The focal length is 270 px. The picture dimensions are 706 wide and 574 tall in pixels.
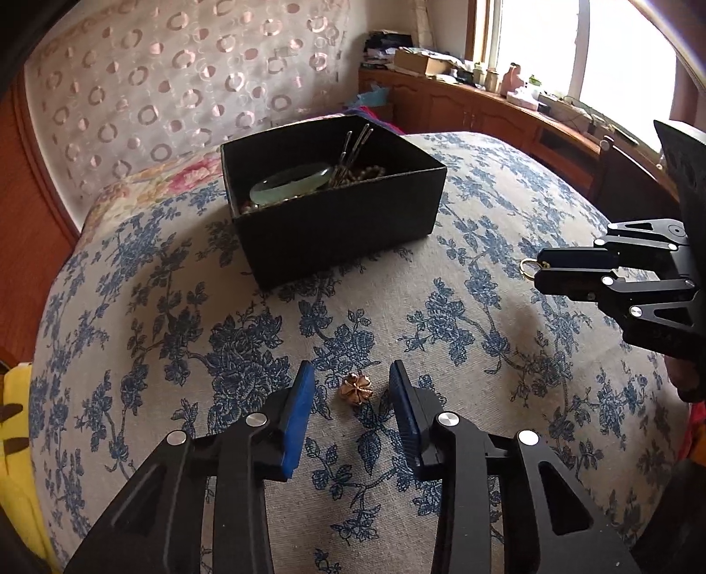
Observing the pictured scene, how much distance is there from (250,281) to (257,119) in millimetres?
2020

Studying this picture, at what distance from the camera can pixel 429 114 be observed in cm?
133.0

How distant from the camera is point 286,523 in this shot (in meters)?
0.086

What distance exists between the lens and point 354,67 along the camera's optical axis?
154.6 cm

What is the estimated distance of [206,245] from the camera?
18.7cm

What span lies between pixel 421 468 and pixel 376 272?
0.408 ft

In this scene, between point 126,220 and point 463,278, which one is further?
point 126,220

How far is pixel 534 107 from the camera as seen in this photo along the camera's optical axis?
0.874 meters

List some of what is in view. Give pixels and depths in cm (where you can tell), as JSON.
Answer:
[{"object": "black box", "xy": [336, 220], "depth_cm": 14.2}, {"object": "green bangle", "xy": [291, 183]}, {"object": "ring", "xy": [529, 269]}]

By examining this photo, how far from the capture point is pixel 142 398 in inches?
4.54

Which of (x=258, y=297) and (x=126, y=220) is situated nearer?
(x=258, y=297)

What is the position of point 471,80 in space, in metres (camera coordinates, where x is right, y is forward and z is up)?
(0.749, 1.173, 1.393)

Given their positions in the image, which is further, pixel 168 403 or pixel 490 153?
pixel 490 153

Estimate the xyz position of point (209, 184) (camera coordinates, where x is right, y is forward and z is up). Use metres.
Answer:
(-0.155, 0.245, 0.125)

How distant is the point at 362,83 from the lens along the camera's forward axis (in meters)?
1.641

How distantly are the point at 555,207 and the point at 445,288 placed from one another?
213 millimetres

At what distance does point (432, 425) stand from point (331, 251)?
4.46 inches

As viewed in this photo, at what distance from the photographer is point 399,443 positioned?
0.110 metres
